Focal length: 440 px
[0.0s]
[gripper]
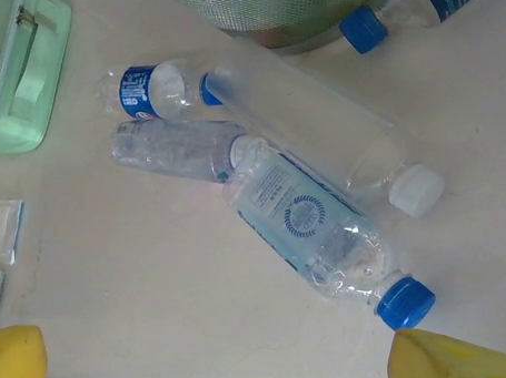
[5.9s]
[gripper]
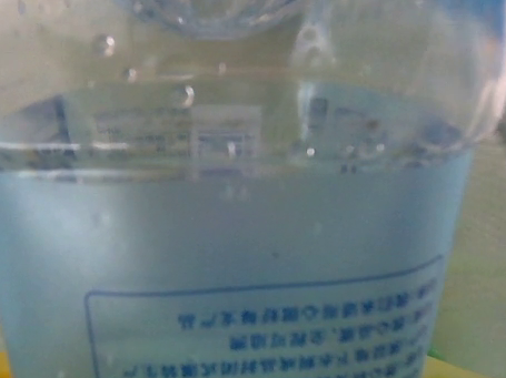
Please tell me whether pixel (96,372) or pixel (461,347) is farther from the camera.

Pixel (461,347) is deeper.

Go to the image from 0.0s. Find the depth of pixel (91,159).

Pixel (91,159) sits about 549mm away.

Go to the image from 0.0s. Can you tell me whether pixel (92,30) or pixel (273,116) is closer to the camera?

Should be pixel (273,116).

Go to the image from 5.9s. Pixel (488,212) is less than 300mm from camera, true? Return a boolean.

True

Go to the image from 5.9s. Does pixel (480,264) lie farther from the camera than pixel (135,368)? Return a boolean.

True

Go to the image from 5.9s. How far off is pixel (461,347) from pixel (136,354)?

Close to 121mm.

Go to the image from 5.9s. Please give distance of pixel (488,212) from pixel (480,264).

About 16mm.

